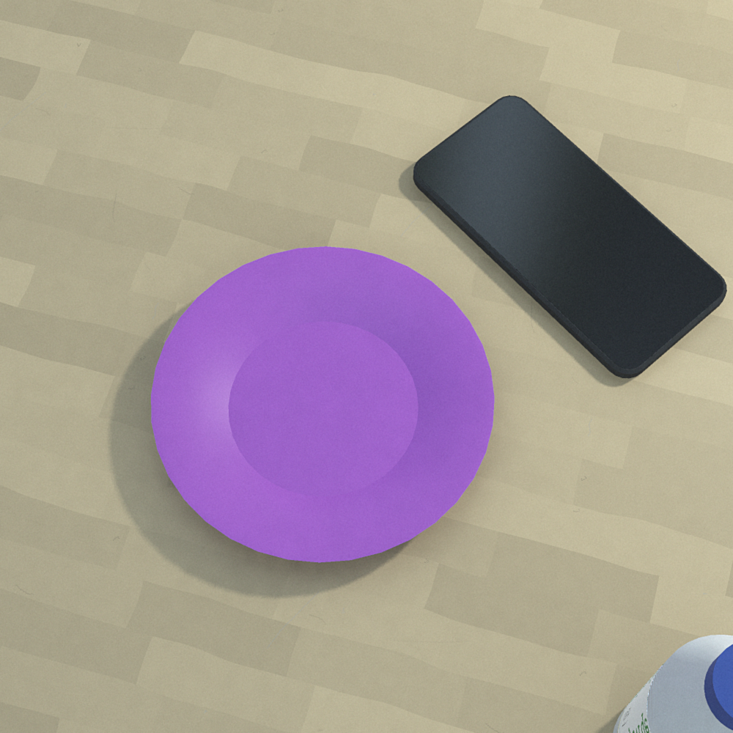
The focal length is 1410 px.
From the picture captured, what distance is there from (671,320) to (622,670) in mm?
170

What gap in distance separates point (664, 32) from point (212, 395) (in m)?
0.318

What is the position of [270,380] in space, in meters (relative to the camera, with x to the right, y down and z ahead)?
(-0.045, 0.007, 0.668)

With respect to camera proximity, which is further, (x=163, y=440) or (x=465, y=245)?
(x=465, y=245)

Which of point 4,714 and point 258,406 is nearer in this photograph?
point 4,714

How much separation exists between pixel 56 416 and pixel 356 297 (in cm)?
15.3

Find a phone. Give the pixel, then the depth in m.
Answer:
(570,235), 0.697 m

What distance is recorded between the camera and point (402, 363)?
672 millimetres

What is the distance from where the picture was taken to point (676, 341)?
67.6 centimetres

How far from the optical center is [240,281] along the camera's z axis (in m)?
0.677

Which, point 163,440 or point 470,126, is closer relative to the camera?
point 163,440

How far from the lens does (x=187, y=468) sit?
63.8 cm

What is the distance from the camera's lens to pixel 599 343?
0.672m

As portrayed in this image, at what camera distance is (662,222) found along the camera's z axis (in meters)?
0.710

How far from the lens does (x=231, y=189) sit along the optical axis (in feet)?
2.350

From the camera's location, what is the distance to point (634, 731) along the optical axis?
551 mm

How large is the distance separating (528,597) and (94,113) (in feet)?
1.100

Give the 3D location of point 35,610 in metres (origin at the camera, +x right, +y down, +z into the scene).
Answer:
(-0.147, 0.108, 0.625)
